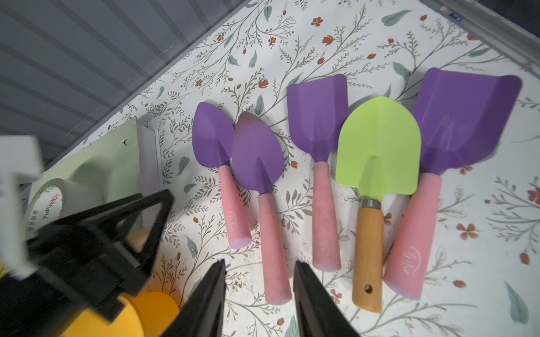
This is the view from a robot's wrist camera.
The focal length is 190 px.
Would turning the camera to the left make the shovel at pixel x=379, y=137 drift toward the edge of the frame?
Options: no | yes
yes

If you cut the photo in half but wanted to keep the pink handle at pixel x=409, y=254, which half would you keep, left or right?
Options: left | right
right

If the photo were rotated 360 degrees, which side would the shovel end up on, left or right?
Options: left | right
right

